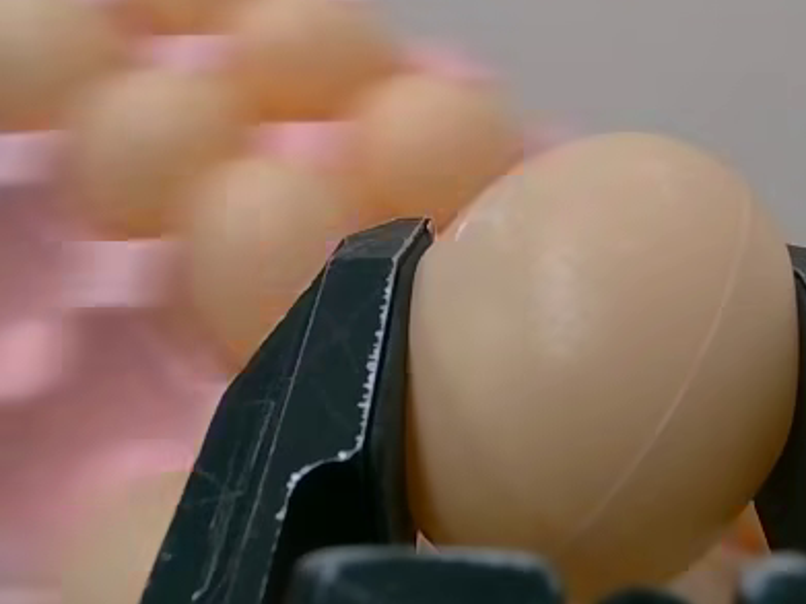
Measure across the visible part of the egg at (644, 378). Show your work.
Physical size ~ 3.4 cm
Edge pixels: (409, 361), (793, 389)
Size in pixels = sqrt((793 - 409)**2 + (389 - 361)**2) = 385 px
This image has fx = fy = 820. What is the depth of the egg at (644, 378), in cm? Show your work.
Depth = focal length * physical size / size in pixels = 820 * 3.4 / 385 = 7.2 cm
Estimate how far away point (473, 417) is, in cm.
6.7
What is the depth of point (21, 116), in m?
0.19
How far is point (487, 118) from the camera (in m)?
0.18
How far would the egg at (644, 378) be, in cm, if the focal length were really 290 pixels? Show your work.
Depth = focal length * physical size / size in pixels = 290 * 3.4 / 385 = 2.6 cm
